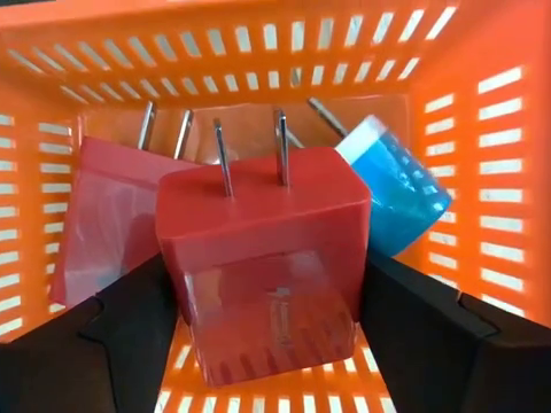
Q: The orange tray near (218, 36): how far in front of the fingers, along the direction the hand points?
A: 0.8 centimeters
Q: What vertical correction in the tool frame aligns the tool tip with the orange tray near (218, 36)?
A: up: 6.3 centimeters
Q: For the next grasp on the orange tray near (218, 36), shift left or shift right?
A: left
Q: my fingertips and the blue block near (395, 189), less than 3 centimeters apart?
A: no
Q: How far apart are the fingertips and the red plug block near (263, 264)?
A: 2.7 centimeters
